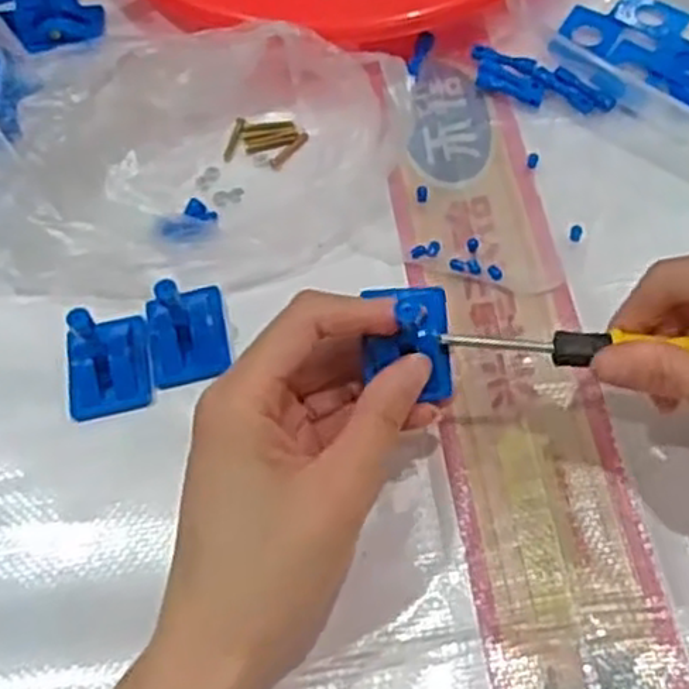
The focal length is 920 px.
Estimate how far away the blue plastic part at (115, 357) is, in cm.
40.2
